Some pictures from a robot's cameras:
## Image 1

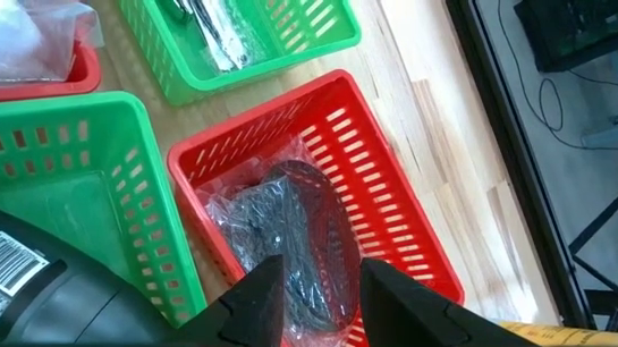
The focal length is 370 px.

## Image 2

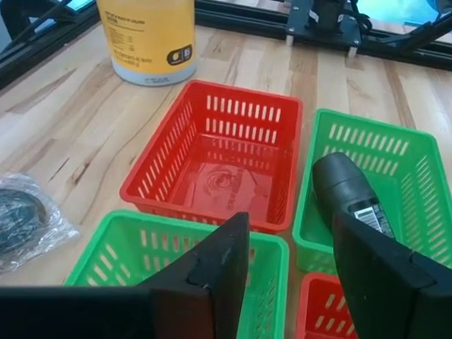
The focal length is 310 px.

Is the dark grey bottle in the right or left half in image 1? Left
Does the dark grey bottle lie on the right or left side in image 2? Right
